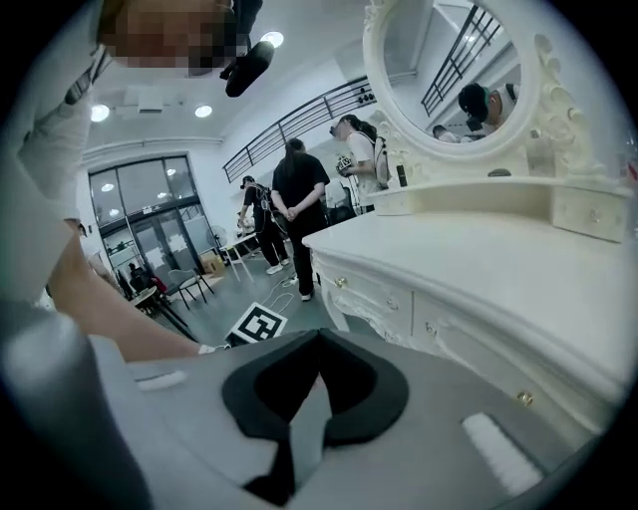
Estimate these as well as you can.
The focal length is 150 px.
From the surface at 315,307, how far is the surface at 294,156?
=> The Euclidean distance from the surface at 315,307 to the surface at 294,156 measures 1.37 metres.
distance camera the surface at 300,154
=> Judging by eye, the surface at 300,154 is 1.15 metres from the camera.
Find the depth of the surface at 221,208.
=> The scene depth at the surface at 221,208 is 4.81 metres.
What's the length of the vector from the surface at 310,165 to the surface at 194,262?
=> Going straight from the surface at 310,165 to the surface at 194,262 covers 4.98 metres.
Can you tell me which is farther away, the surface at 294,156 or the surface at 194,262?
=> Of the surface at 294,156 and the surface at 194,262, the one with the larger depth is the surface at 194,262.
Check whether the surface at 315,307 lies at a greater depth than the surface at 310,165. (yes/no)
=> yes
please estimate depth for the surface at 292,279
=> From the lens, the surface at 292,279 is about 2.10 metres away.
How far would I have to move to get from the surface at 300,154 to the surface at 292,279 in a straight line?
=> The distance of the surface at 300,154 from the surface at 292,279 is about 1.55 metres.
